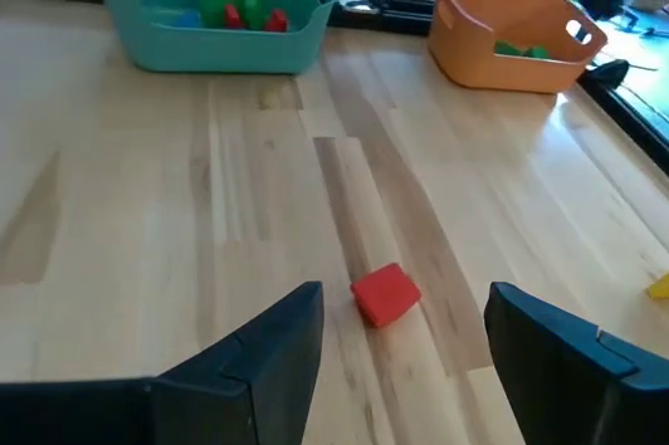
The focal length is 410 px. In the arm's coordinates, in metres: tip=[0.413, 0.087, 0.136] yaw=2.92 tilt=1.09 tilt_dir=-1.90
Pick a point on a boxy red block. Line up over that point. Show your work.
Boxy red block: at (385, 296)
Where the gripper would land: (336, 440)
Gap right in the image ≈ 0.024 m
Gap up in the image ≈ 0.080 m
Image right, in the arm's axes = (cos(yaw), sin(yaw)) = (cos(2.92), sin(2.92)) = (-0.976, 0.220)
Image up, in the arm's axes = (-sin(yaw), cos(yaw)) = (-0.220, -0.976)
Move = gap right × image right + gap up × image up = 0.024 × (-0.976, 0.220) + 0.080 × (-0.220, -0.976) = (-0.041, -0.073) m
Goal = tip + move = (0.413, 0.087) + (-0.041, -0.073) = (0.372, 0.014) m
Length of the move = √((-0.041)² + (-0.073)²) = 0.084 m
Lined up before the move (within 0.02 m)? 0.084 ≥ 0.02, so no
